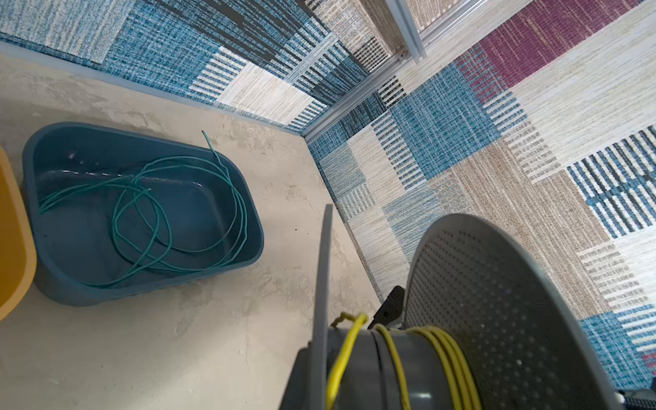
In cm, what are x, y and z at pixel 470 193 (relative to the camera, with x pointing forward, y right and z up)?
(72.1, 35.0, 2.7)

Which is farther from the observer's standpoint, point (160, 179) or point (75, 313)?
point (160, 179)

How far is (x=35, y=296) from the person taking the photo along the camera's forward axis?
0.24m

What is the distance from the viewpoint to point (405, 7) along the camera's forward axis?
0.54m

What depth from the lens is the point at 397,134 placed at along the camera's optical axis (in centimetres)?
80.0

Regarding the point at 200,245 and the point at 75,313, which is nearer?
the point at 75,313

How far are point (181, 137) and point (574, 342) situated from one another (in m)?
0.51

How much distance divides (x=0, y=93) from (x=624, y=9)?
1.00 meters

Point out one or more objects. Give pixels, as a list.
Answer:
- yellow cable (461, 374)

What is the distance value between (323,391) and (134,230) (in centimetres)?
35.1

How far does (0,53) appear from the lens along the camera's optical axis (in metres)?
0.31

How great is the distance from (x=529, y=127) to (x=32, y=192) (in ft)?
2.71

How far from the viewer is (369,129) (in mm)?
838

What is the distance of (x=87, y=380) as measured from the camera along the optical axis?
25.0 centimetres

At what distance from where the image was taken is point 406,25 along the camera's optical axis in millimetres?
585

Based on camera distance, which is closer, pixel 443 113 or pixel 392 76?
pixel 443 113

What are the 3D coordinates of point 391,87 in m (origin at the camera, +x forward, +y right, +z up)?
(0.802, 0.176, 0.307)

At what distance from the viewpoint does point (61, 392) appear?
0.23 meters
